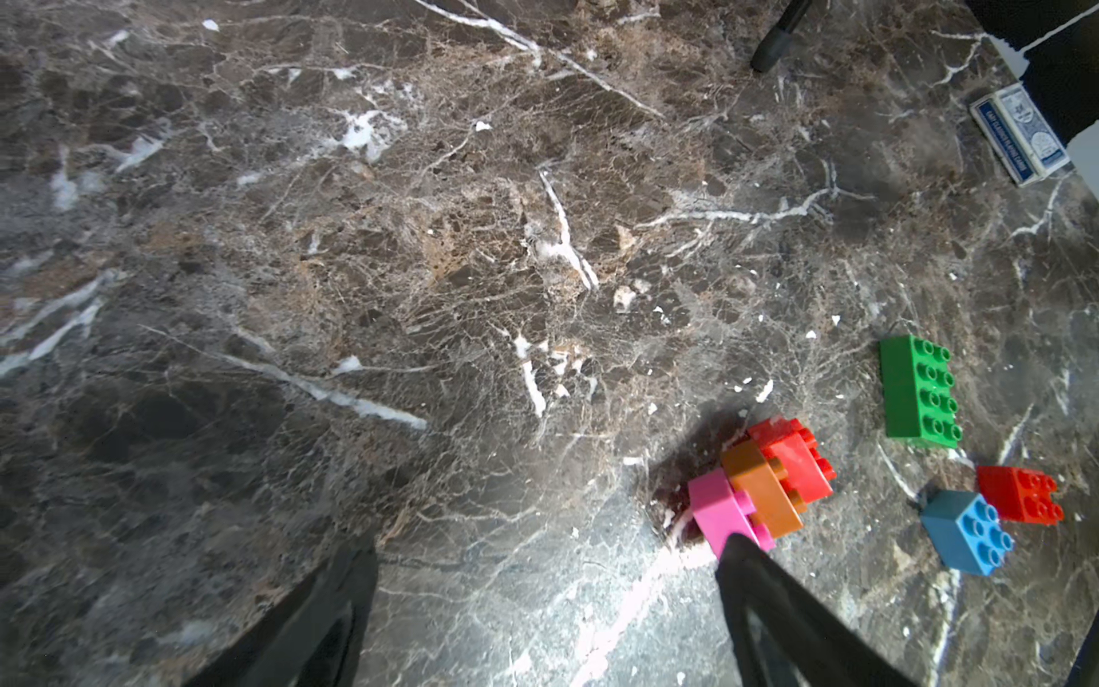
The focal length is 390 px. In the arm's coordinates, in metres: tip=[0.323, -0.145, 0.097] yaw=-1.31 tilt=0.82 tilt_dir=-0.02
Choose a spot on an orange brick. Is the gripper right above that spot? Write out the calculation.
Orange brick: at (753, 476)
Spot straight below the gripper: (488, 513)
Offset right in the image ≈ 0.119 m
Offset up in the image ≈ 0.014 m
Image right, in the arm's axes = (cos(yaw), sin(yaw)) = (cos(-1.31), sin(-1.31)) = (0.258, -0.966)
Image up, in the arm's axes = (-sin(yaw), cos(yaw)) = (0.966, 0.258)
Move = offset right × image right + offset up × image up = 0.119 × (0.258, -0.966) + 0.014 × (0.966, 0.258) = (0.044, -0.111) m
New position = tip + move = (0.323, -0.145) + (0.044, -0.111) = (0.367, -0.256) m
Distance to move = √(0.044² + (-0.111)²) = 0.119 m
Lined up (within 0.02 m)? 0.119 ≥ 0.02, so no
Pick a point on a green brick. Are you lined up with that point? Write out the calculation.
Green brick: at (917, 380)
Spot straight below the gripper: (488, 513)
Offset right in the image ≈ 0.271 m
Offset up in the image ≈ 0.065 m
Image right, in the arm's axes = (cos(yaw), sin(yaw)) = (cos(-1.31), sin(-1.31)) = (0.258, -0.966)
Image up, in the arm's axes = (-sin(yaw), cos(yaw)) = (0.966, 0.258)
Move = offset right × image right + offset up × image up = 0.271 × (0.258, -0.966) + 0.065 × (0.966, 0.258) = (0.133, -0.245) m
New position = tip + move = (0.323, -0.145) + (0.133, -0.245) = (0.456, -0.390) m
Distance to move = √(0.133² + (-0.245)²) = 0.279 m
Lined up (within 0.02 m)? 0.279 ≥ 0.02, so no
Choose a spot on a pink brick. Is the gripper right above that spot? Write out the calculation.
Pink brick: at (723, 506)
Spot straight below the gripper: (488, 513)
Offset right in the image ≈ 0.101 m
Offset up in the image ≈ 0.002 m
Image right, in the arm's axes = (cos(yaw), sin(yaw)) = (cos(-1.31), sin(-1.31)) = (0.258, -0.966)
Image up, in the arm's axes = (-sin(yaw), cos(yaw)) = (0.966, 0.258)
Move = offset right × image right + offset up × image up = 0.101 × (0.258, -0.966) + 0.002 × (0.966, 0.258) = (0.028, -0.097) m
New position = tip + move = (0.323, -0.145) + (0.028, -0.097) = (0.351, -0.242) m
Distance to move = √(0.028² + (-0.097)²) = 0.101 m
Lined up (within 0.02 m)? 0.101 ≥ 0.02, so no
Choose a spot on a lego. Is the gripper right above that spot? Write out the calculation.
Lego: at (959, 518)
Spot straight below the gripper: (488, 513)
Offset right in the image ≈ 0.279 m
Offset up in the image ≈ -0.011 m
Image right, in the arm's axes = (cos(yaw), sin(yaw)) = (cos(-1.31), sin(-1.31)) = (0.258, -0.966)
Image up, in the arm's axes = (-sin(yaw), cos(yaw)) = (0.966, 0.258)
Move = offset right × image right + offset up × image up = 0.279 × (0.258, -0.966) + (-0.011) × (0.966, 0.258) = (0.061, -0.272) m
New position = tip + move = (0.323, -0.145) + (0.061, -0.272) = (0.384, -0.417) m
Distance to move = √(0.061² + (-0.272)²) = 0.279 m
Lined up (within 0.02 m)? 0.279 ≥ 0.02, so no
